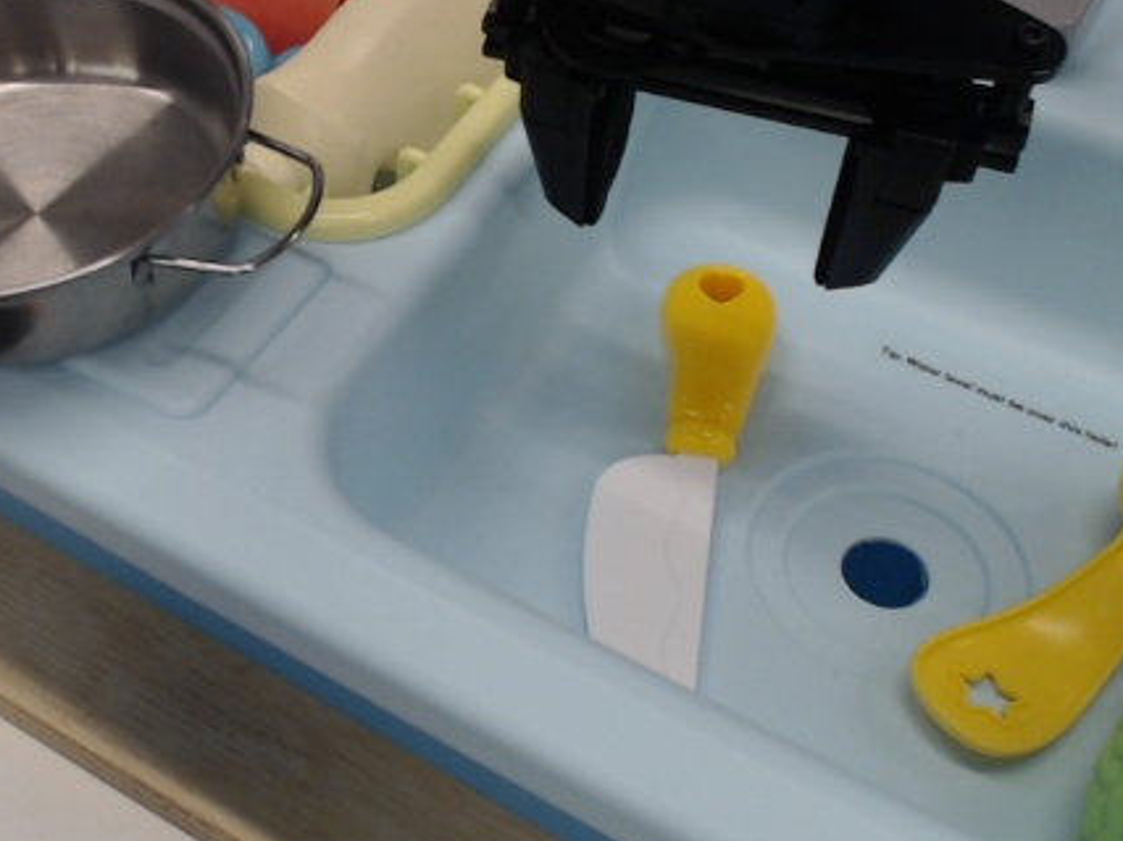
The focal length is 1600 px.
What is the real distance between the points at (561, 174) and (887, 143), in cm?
6.7
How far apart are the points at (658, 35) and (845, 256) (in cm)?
5.8
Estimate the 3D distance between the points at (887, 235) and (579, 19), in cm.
7.1
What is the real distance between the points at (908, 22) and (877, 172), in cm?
2.8
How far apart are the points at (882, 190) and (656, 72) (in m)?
0.047
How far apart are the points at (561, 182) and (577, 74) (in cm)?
3.4
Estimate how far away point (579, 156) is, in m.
0.315
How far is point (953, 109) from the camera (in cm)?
28.2
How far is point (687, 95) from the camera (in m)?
0.304
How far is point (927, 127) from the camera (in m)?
0.281
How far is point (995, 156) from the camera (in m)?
0.289
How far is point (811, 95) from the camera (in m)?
0.293
